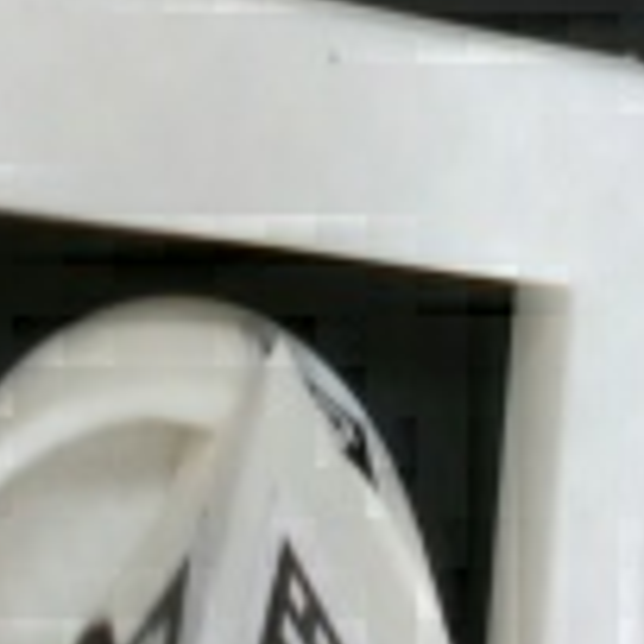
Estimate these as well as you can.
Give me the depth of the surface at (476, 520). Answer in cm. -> 19.1
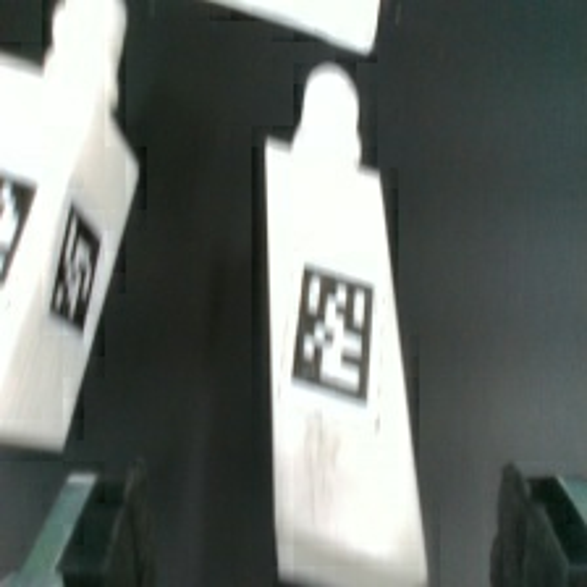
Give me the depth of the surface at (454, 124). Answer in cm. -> 18.1
